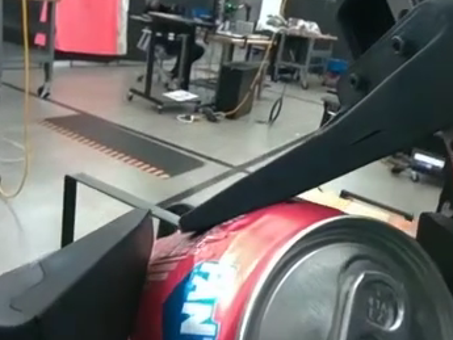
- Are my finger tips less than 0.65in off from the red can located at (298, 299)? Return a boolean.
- False
